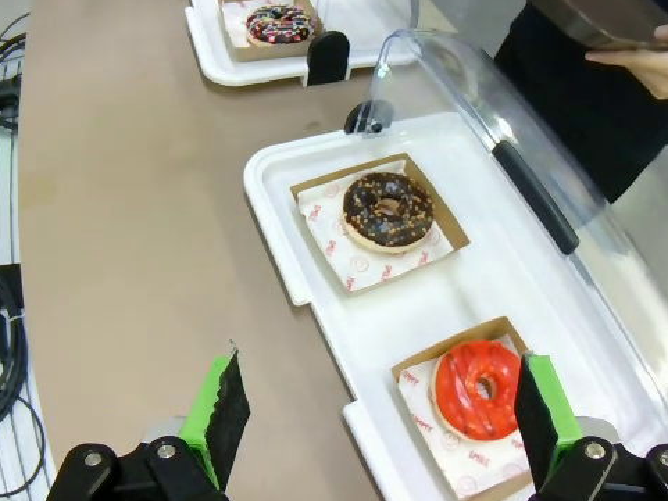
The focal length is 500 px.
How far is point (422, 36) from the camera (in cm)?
43.6
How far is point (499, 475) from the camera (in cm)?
40.4
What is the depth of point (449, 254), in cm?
51.3
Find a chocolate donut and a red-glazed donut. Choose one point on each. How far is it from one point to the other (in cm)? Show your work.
Chocolate donut: at (389, 210), depth ≈ 50.5 cm
Red-glazed donut: at (472, 368), depth ≈ 42.2 cm
Gap across the image ≈ 15.7 cm
Depth gap = 50.5 - 42.2 = 8.3 cm
Total distance = √(gap across the image² + depth gap²) = √(15.7² + 8.3²) = 17.8 cm
